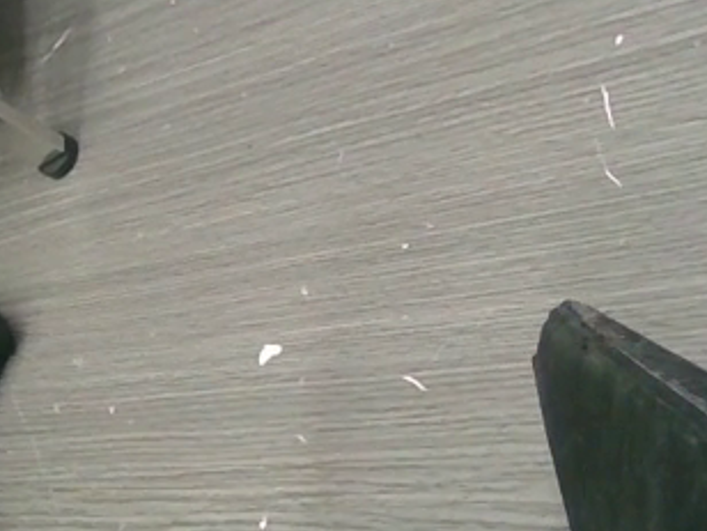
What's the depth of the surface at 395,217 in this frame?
Roughly 37.1 cm from the viewpoint.
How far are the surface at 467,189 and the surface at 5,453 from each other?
Best guess: 24.4 cm.
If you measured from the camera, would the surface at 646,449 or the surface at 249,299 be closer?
The surface at 646,449.
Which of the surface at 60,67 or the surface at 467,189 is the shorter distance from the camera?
The surface at 467,189 is the nearer one.
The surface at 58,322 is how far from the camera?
I'd estimate 45.1 cm.
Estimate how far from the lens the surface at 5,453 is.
It's roughly 44.4 cm from the lens.
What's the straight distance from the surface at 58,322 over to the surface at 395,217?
roughly 17.8 cm
